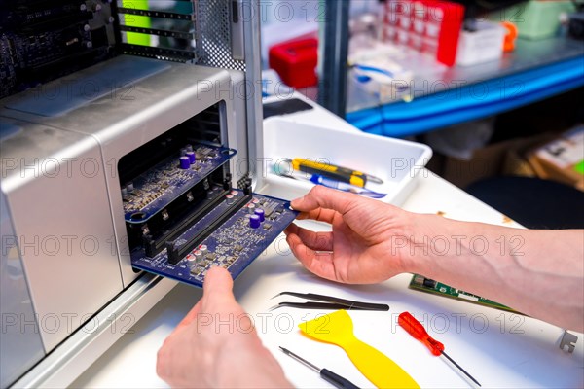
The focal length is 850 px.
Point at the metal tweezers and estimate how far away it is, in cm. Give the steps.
Pixel: (327, 302)
Opposite edges: (272, 298), (388, 306)
Size in the image = √((388 − 272)² + (306 − 298)²) = 116 px
True size ≈ 12.6 cm
Depth = focal length × true size / size in the image = 850 × 12.6 / 116 = 92.3 cm
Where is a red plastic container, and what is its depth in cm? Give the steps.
Pixel: (296, 61)
Opposite edges: (274, 45), (317, 81)
Size in the image = √((317 − 274)² + (81 − 45)²) = 56 px
True size ≈ 10.4 cm
Depth = focal length × true size / size in the image = 850 × 10.4 / 56 = 157.9 cm
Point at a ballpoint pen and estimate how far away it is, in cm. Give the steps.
Pixel: (328, 183)
Opposite edges: (273, 169), (385, 195)
Size in the image = √((385 − 273)² + (195 − 169)²) = 115 px
True size ≈ 14.9 cm
Depth = focal length × true size / size in the image = 850 × 14.9 / 115 = 110.1 cm
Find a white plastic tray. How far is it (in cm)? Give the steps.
Pixel: (342, 154)
Opposite edges: (264, 148), (423, 165)
Size in the image = √((423 − 264)² + (165 − 148)²) = 160 px
True size ≈ 21.6 cm
Depth = focal length × true size / size in the image = 850 × 21.6 / 160 = 114.8 cm
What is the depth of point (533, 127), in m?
2.023
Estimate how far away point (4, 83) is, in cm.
87.4
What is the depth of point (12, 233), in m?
0.733
